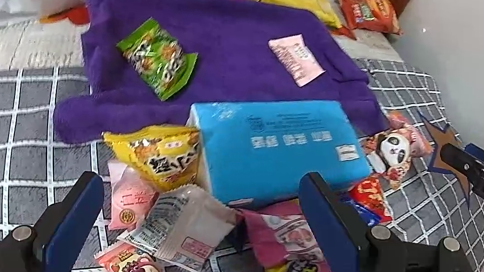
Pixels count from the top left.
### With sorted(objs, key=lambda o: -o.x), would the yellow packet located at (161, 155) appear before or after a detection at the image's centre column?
After

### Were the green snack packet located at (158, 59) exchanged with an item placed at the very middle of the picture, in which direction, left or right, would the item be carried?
Left

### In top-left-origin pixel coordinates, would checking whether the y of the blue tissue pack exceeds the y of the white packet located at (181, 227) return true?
No

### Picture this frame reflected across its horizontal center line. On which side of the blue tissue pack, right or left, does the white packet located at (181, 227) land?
Left

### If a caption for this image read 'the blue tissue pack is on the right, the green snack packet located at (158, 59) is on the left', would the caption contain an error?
No

